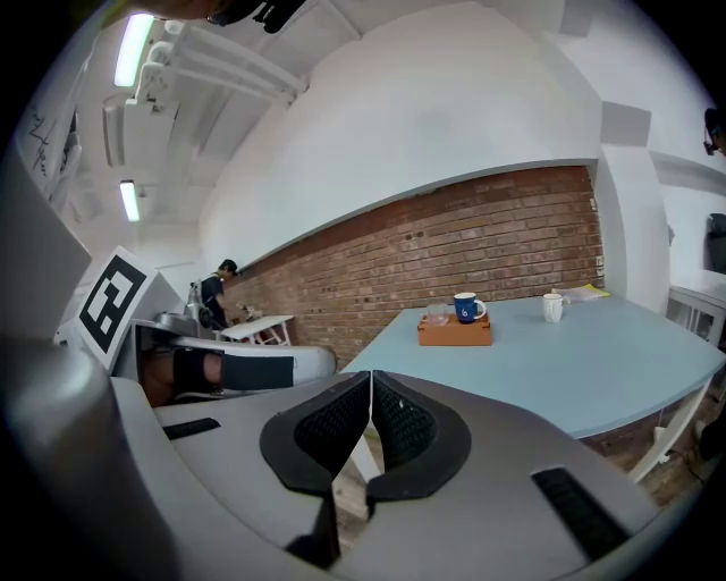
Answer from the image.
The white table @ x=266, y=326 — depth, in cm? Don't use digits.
one hundred forty-five centimetres
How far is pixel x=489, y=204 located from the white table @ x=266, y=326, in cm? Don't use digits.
one hundred ninety-one centimetres
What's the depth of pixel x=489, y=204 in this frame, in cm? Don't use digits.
seventy-three centimetres
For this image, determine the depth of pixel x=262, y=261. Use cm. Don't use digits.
one hundred seventy-eight centimetres
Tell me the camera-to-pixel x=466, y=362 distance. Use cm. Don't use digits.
forty-two centimetres
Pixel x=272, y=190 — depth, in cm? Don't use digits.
one hundred twenty-eight centimetres
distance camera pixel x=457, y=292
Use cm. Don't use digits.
ninety centimetres
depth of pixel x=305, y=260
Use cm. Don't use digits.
one hundred forty-two centimetres
